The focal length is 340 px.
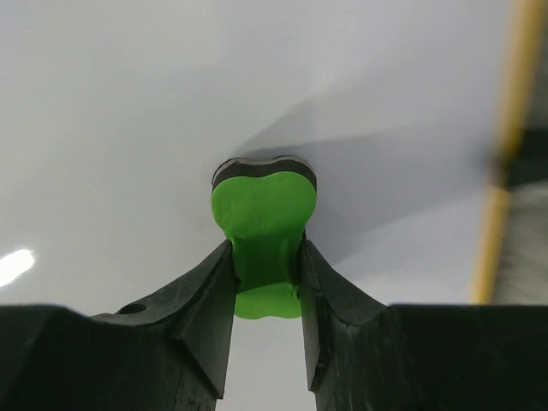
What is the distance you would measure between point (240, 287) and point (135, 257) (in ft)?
0.25

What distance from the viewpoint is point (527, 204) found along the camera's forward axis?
0.16 metres

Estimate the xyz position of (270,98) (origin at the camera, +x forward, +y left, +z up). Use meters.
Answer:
(0.113, 0.004, 0.036)

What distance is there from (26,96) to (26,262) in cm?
7.6

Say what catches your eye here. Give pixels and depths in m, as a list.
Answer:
- eraser (264, 232): 0.118 m

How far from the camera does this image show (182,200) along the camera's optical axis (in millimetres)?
133

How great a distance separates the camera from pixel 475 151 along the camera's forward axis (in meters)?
0.13

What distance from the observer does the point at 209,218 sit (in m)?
0.14

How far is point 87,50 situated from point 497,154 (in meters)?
0.15

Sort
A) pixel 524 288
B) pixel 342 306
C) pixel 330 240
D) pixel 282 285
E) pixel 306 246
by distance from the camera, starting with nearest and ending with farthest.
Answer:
pixel 342 306 < pixel 282 285 < pixel 306 246 < pixel 330 240 < pixel 524 288

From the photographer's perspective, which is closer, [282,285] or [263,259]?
[282,285]

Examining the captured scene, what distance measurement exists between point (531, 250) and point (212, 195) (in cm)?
15.9

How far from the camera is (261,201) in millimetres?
112

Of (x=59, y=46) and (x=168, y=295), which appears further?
(x=59, y=46)

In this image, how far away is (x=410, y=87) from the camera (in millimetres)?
115

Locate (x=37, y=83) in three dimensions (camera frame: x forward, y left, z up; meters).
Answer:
(0.106, 0.078, 0.039)

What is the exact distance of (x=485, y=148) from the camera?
12.9 centimetres

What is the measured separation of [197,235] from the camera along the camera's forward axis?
142 mm
